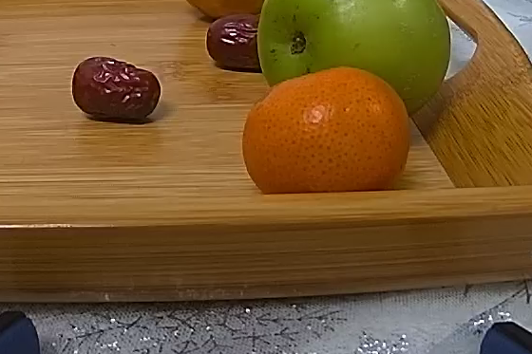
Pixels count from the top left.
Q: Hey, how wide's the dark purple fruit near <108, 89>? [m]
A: The dark purple fruit near <108, 89>: about 0.02 m.
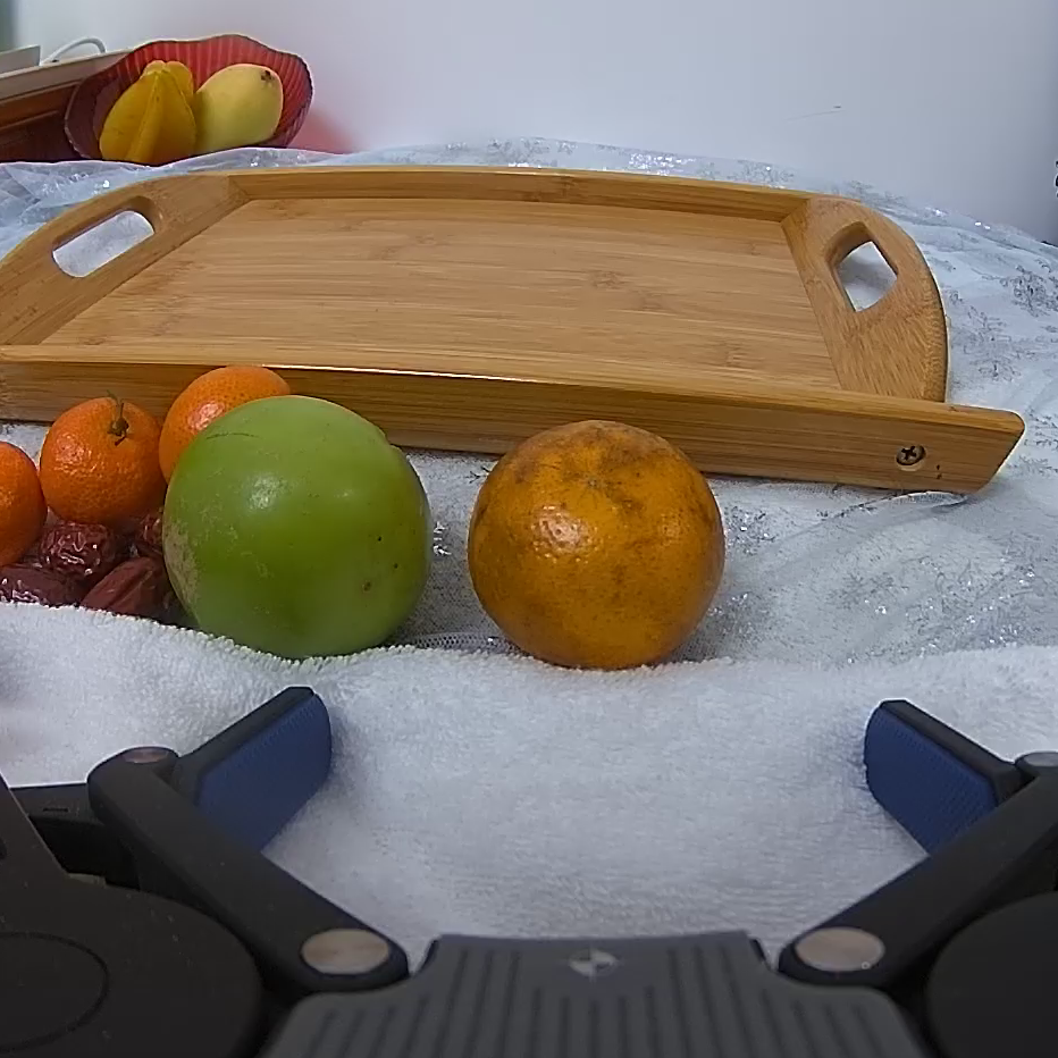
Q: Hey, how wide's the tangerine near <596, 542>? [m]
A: The tangerine near <596, 542>: about 0.05 m.
